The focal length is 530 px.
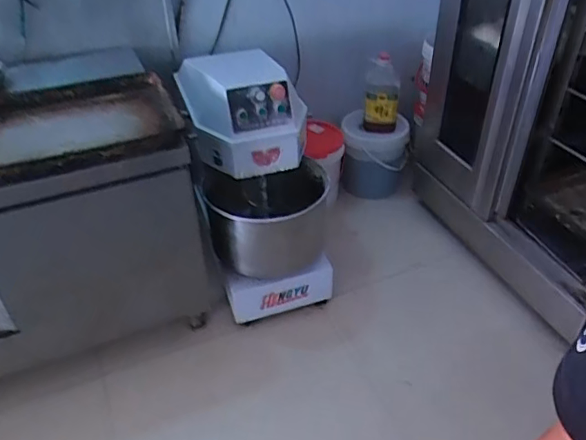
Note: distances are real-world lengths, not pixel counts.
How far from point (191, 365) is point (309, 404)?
17.70 inches

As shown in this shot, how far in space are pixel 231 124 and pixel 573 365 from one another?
1.395 m

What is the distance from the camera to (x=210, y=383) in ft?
6.160

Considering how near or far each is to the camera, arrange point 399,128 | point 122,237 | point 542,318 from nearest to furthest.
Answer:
point 122,237 < point 542,318 < point 399,128

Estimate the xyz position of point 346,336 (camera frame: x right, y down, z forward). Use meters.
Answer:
(0.200, 0.434, 1.964)

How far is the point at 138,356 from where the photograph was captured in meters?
1.790

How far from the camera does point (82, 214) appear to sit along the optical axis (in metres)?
1.466

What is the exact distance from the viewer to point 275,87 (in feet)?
5.581

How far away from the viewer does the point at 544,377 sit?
1.730m

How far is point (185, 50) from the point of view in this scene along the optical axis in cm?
228.9

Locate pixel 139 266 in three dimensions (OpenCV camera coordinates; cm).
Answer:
(-48.0, 14.6, 167.4)

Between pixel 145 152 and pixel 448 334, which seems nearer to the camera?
pixel 145 152

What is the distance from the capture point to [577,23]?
133.3 centimetres

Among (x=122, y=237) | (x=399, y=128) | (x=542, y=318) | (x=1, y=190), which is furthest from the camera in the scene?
(x=399, y=128)

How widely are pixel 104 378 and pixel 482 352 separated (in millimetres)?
1298

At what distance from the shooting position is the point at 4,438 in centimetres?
157.7

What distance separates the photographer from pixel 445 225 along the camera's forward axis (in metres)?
2.257

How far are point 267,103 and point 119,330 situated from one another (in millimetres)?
886

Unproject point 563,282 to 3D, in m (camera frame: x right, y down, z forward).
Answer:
(0.880, 0.204, 1.686)

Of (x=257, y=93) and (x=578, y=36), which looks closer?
(x=578, y=36)

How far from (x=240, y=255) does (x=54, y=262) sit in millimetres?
550

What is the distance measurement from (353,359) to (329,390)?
0.142 metres

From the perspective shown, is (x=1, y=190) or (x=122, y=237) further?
(x=122, y=237)
